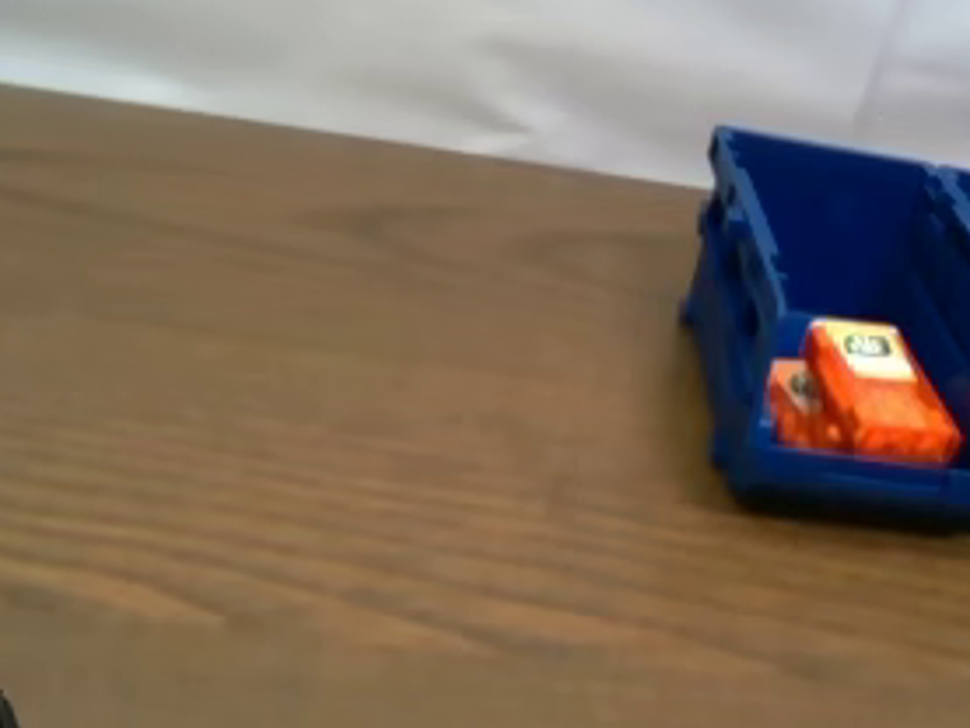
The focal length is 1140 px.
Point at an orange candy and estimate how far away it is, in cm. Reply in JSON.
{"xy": [873, 390], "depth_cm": 38.8}
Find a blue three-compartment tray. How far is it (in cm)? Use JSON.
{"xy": [828, 197], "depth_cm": 48.4}
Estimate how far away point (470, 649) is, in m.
0.322
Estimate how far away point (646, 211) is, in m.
0.590
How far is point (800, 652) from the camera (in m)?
0.343
